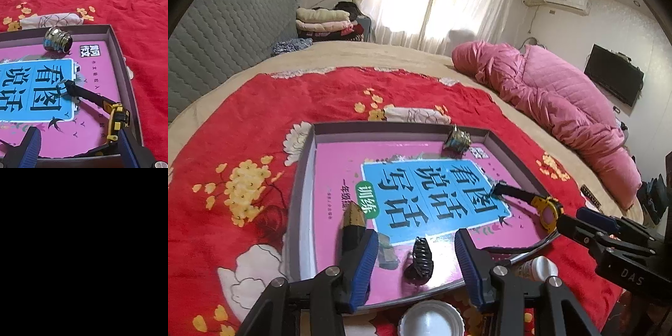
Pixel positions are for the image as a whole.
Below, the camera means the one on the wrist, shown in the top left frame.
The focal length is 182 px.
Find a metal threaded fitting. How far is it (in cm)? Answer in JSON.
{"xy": [57, 39], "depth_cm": 26.3}
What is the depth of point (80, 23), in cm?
35.9
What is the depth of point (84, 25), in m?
0.30
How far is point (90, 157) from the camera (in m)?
0.14
